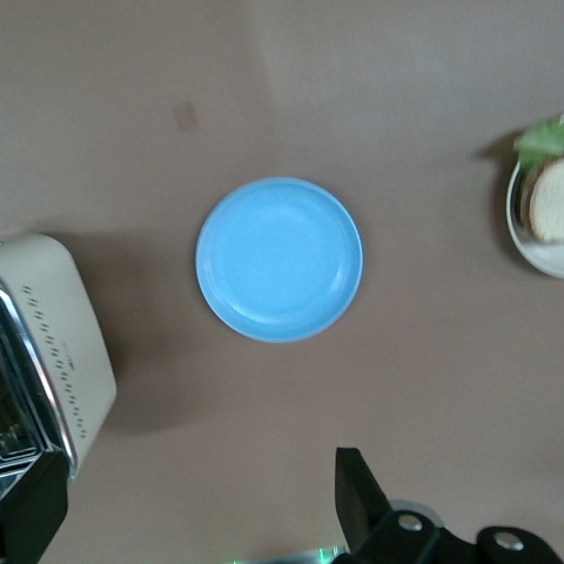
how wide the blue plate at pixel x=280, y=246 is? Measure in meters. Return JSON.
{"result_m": 0.199}
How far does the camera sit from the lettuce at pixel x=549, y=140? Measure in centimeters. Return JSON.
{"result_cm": 50.5}
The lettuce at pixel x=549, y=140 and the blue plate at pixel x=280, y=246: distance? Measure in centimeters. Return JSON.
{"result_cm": 32.2}
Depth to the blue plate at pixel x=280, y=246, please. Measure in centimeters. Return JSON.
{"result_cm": 55.5}
